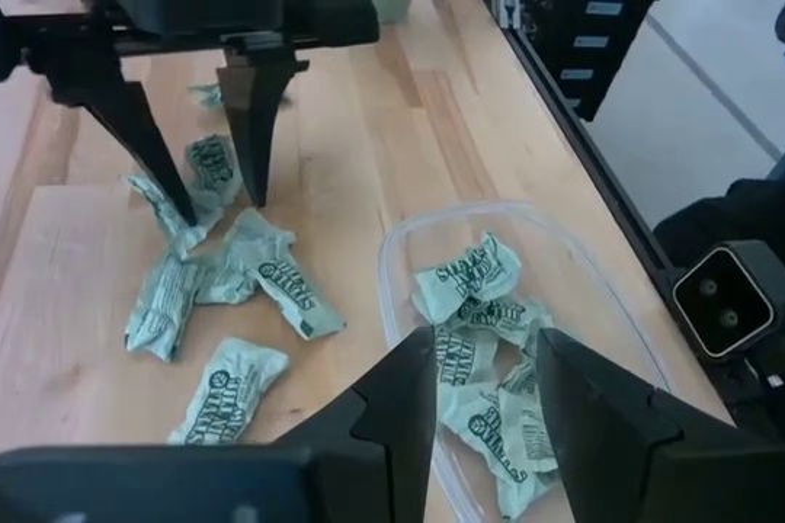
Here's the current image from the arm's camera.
**I'm trying to aim at the rectangular packet near (246, 365) — tell me the sideways and up/down shift. Measure in centimetres. A rough figure will do. Format: JSON Positive means right and up.**
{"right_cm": -9, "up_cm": -5}

